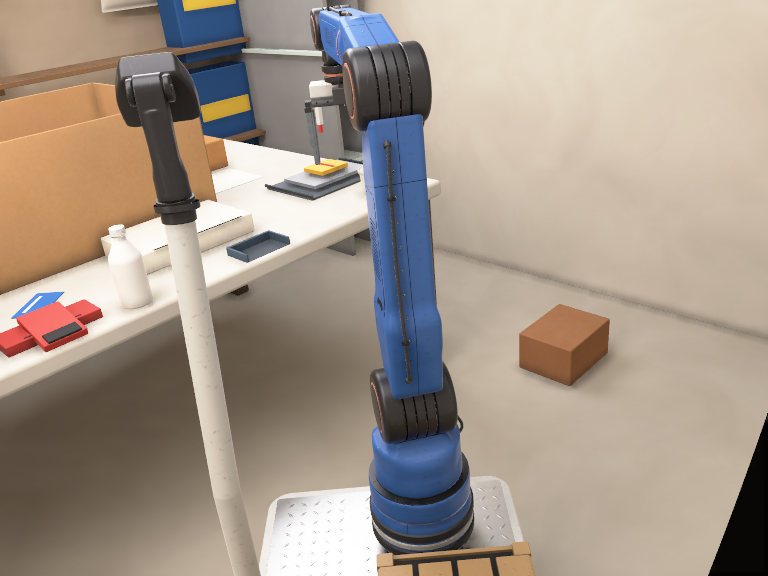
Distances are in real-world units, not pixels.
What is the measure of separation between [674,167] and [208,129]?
211.8 cm

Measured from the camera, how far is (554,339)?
7.551 feet

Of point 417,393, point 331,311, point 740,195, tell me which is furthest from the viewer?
point 331,311

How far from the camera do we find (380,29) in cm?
108.5

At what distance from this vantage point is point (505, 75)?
2765mm

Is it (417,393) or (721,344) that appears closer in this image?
(417,393)

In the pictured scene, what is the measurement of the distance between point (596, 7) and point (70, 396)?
7.613 ft

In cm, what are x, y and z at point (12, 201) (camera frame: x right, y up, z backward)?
(-86.3, 20.1, -161.2)

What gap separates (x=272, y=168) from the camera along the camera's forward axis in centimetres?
240.8

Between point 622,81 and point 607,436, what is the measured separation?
4.077 ft

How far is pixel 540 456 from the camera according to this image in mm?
2005

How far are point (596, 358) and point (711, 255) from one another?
0.56 m

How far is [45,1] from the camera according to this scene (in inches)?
115.39

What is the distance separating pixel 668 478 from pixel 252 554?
1.27 m

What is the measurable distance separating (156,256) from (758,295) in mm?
1985

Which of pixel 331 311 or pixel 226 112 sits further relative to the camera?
pixel 226 112

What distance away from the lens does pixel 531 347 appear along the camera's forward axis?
2.34 m

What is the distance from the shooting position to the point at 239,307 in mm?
3031

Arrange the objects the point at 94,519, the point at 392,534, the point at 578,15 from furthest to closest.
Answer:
the point at 578,15, the point at 94,519, the point at 392,534

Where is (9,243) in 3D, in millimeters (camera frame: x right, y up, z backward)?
(-879, 105, -1631)

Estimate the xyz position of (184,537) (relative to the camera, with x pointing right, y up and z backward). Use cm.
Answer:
(-53.1, -66.4, -184.8)

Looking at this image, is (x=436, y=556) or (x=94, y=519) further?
(x=94, y=519)

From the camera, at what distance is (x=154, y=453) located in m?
2.18
